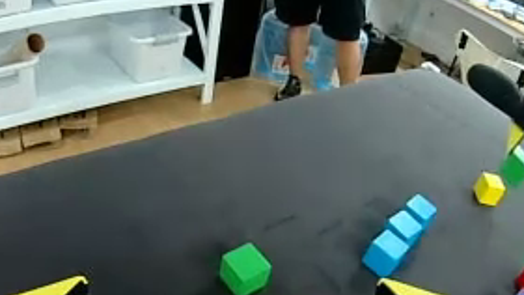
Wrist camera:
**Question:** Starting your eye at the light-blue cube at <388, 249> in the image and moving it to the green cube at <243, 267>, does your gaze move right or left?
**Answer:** Left

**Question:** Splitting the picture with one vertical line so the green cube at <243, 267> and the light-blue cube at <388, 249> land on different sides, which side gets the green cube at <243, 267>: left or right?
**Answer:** Left

